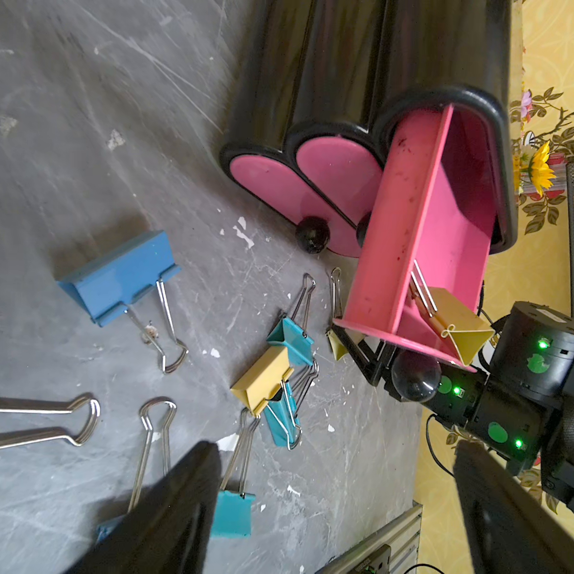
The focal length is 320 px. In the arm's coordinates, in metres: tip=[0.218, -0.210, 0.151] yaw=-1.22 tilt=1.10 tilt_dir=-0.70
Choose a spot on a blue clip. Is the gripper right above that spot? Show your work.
Blue clip: at (121, 276)
Spot straight below the gripper: (97, 379)
Gap right in the image ≈ 0.005 m
Gap up in the image ≈ 0.051 m
Image right, in the arm's axes = (cos(yaw), sin(yaw)) = (cos(-1.22), sin(-1.22)) = (0.344, -0.939)
Image up, in the arm's axes = (-sin(yaw), cos(yaw)) = (0.939, 0.344)
Move = gap right × image right + gap up × image up = 0.005 × (0.344, -0.939) + 0.051 × (0.939, 0.344) = (0.050, 0.013) m
Goal = tip + move = (0.218, -0.210) + (0.050, 0.013) = (0.268, -0.197) m
Distance to move = √(0.050² + 0.013²) = 0.052 m
Lined up (within 0.02 m)? 0.052 ≥ 0.02, so no
